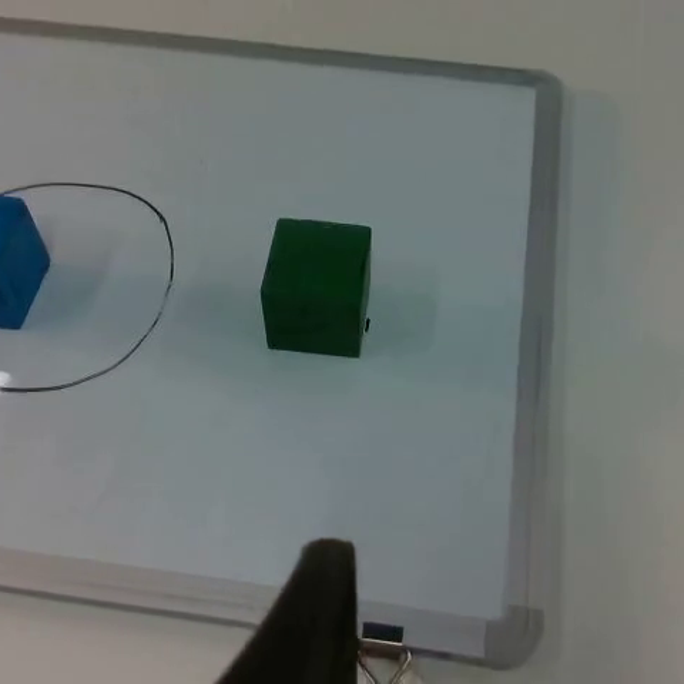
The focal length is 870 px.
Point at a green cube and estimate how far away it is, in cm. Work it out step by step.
Position in the image: (317, 271)
Edges: (308, 351), (322, 223)
Size in pixels = √((322 - 308)² + (351 - 223)²) = 129 px
Actual size ≈ 6.6 cm
Depth = focal length × actual size / size in pixels = 870 × 6.6 / 129 = 44.5 cm
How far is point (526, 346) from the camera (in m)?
0.459
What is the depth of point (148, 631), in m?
0.378
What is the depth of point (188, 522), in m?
0.401
